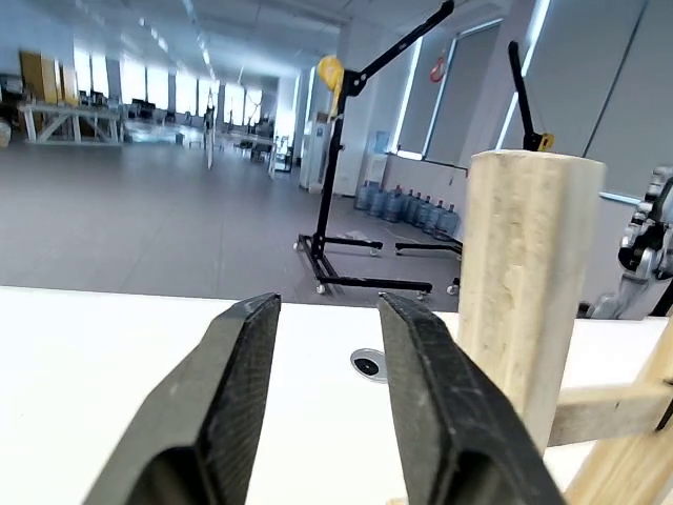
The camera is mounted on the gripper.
Q: Depth order question: does pixel (x=586, y=162) come after pixel (x=70, y=363) going away from the camera?
A: No
Q: Tell me the distance from the viewpoint to pixel (x=514, y=319). Use inches.
A: 4.2 in
Q: Which one is closer to the lens, pixel (x=524, y=178) or pixel (x=570, y=438), in this image?
A: Pixel (x=524, y=178)
Q: With pixel (x=484, y=312) as zero, what's the depth of pixel (x=371, y=346), in inches?
A: 10.5 in
Q: Any idea how far pixel (x=586, y=162) is from pixel (x=70, y=363), in inches?
A: 14.8 in
Q: How far is it from pixel (x=514, y=319) over to pixel (x=371, y=346), in inches?
A: 11.2 in
